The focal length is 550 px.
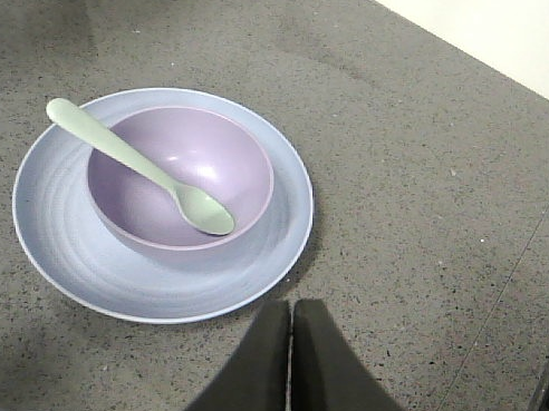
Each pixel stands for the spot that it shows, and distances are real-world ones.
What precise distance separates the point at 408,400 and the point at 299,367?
31.3 cm

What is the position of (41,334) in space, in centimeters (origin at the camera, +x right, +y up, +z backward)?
(-15.0, -8.4, -36.7)

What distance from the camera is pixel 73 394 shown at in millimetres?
347

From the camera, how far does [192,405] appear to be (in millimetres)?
78

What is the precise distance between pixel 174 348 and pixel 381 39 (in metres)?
0.431

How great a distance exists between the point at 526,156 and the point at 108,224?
1.353 ft

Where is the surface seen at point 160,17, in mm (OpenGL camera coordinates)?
(-120, 199, -589)

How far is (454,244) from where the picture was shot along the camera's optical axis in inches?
18.39

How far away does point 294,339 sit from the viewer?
0.100 metres

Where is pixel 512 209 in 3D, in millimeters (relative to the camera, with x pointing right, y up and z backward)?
(219, -4, -503)

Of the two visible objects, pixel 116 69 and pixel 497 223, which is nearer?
pixel 497 223

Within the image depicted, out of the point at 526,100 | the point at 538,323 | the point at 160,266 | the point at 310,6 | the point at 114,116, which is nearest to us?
the point at 160,266

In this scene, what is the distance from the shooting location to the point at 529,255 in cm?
47.3

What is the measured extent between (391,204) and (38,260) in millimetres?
283

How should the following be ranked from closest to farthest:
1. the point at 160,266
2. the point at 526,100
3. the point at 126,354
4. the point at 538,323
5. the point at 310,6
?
the point at 126,354 < the point at 160,266 < the point at 538,323 < the point at 526,100 < the point at 310,6

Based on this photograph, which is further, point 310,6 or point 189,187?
point 310,6

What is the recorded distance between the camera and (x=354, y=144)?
52.1 cm

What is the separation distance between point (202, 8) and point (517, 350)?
1.516 feet

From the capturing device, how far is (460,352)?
0.406 m

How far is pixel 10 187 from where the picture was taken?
1.421ft

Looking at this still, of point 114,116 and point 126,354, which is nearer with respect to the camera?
point 126,354

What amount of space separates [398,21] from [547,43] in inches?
6.65

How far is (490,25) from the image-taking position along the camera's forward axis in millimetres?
610
